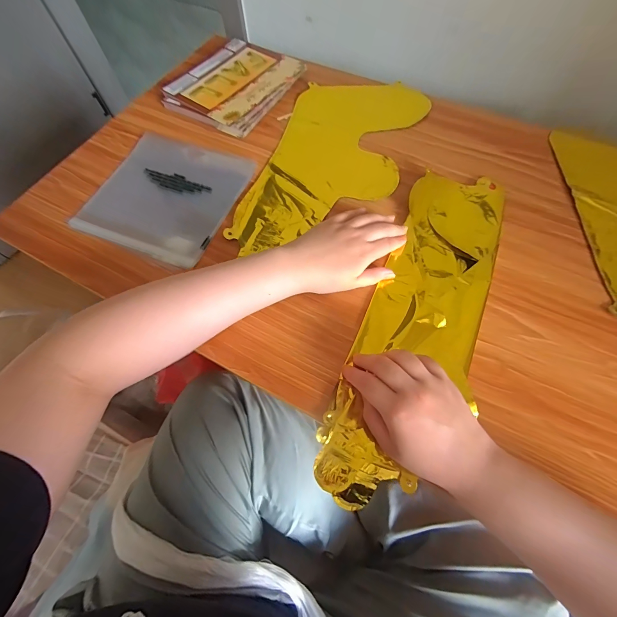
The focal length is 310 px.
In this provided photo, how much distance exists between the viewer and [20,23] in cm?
105.1

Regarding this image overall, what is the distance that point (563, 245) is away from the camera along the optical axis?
0.39 m

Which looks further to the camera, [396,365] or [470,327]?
[470,327]

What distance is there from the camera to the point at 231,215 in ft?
1.39

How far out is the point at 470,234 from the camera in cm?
40.0

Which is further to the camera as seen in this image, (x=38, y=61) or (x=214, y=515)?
(x=38, y=61)

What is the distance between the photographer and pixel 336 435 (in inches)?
12.02

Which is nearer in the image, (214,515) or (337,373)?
(337,373)

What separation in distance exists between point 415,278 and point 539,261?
0.515ft

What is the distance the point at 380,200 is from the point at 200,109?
332 mm

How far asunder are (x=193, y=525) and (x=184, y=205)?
0.44 m

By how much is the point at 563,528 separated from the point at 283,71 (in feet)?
2.24

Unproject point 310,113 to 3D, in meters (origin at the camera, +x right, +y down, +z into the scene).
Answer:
(0.004, -0.327, 0.515)

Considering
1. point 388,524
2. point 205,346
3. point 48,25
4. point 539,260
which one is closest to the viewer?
point 205,346

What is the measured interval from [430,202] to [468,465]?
322mm

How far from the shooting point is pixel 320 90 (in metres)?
0.53

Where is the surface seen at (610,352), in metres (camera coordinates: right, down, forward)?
(0.329, 0.047, 0.335)

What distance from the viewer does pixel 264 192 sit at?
0.44 metres

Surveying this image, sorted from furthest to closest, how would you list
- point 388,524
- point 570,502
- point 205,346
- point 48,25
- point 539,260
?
point 48,25 → point 388,524 → point 539,260 → point 205,346 → point 570,502

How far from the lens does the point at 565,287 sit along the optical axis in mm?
369

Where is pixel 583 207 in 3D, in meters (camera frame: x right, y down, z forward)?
(0.380, -0.139, 0.425)

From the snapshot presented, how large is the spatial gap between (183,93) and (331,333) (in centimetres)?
47.8

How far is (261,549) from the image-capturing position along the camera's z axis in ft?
1.68
